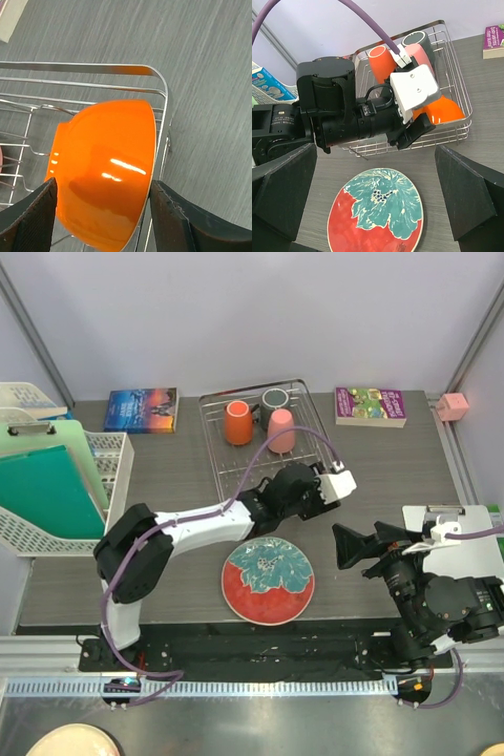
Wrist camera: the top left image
How far are the pincers' tips from the orange bowl @ 105,182?
=> 5 mm
